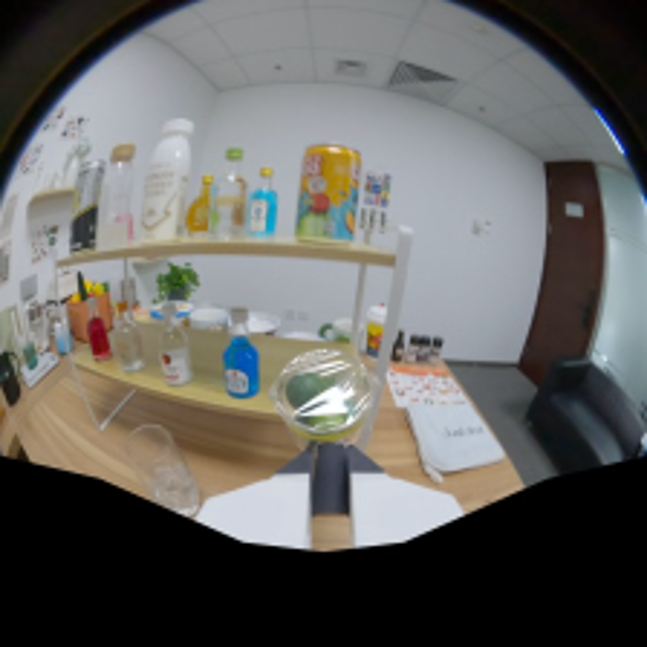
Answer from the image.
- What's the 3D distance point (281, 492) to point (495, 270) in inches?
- 101.6 in
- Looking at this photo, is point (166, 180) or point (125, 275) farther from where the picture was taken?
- point (125, 275)
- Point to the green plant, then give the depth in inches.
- (177, 281), 52.7 in
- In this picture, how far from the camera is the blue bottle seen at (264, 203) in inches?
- 11.3 in
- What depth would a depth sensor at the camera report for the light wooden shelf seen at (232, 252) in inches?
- 7.6 in
